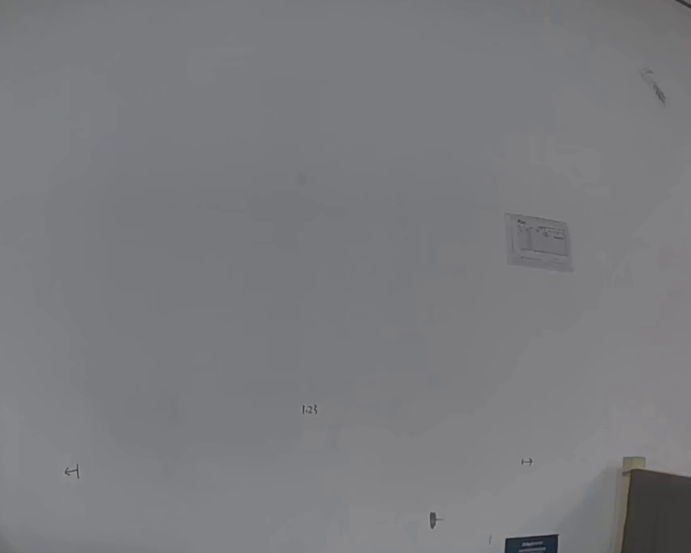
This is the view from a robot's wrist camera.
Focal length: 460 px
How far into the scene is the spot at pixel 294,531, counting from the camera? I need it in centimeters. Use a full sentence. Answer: The spot at pixel 294,531 lies at roughly 103.2 cm from the camera.
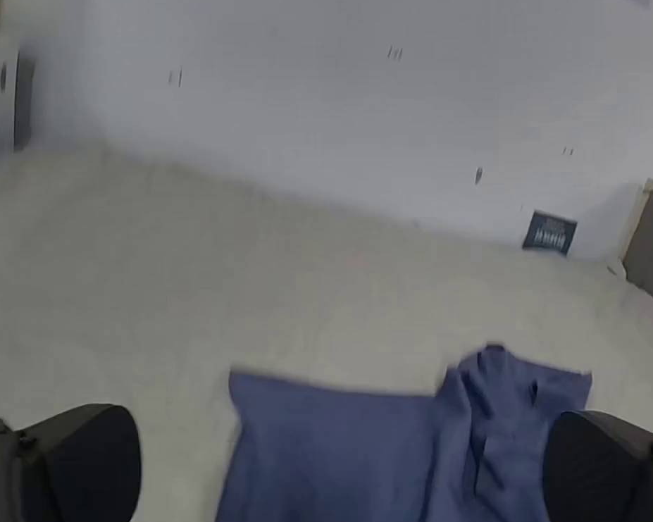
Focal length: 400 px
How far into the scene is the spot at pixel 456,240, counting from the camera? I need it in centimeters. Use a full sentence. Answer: The spot at pixel 456,240 lies at roughly 108.3 cm from the camera.
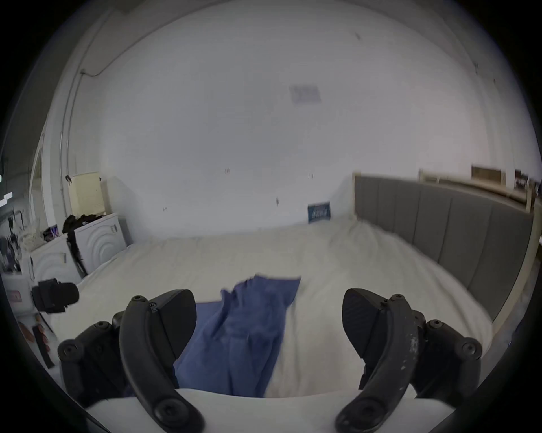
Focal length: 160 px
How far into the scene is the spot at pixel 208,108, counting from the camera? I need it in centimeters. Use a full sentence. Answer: The spot at pixel 208,108 lies at roughly 100.2 cm from the camera.
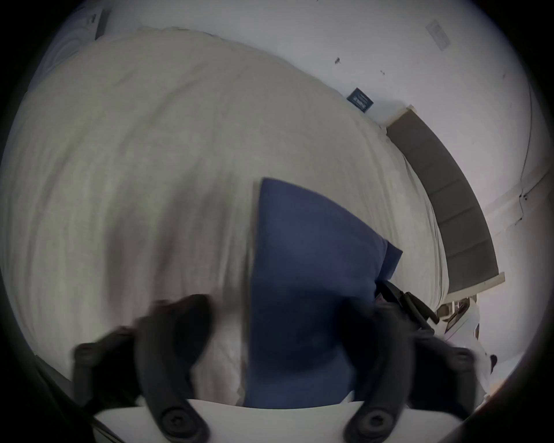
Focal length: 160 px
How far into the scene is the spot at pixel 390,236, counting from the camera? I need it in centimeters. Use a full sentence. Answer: The spot at pixel 390,236 lies at roughly 28.1 cm from the camera.
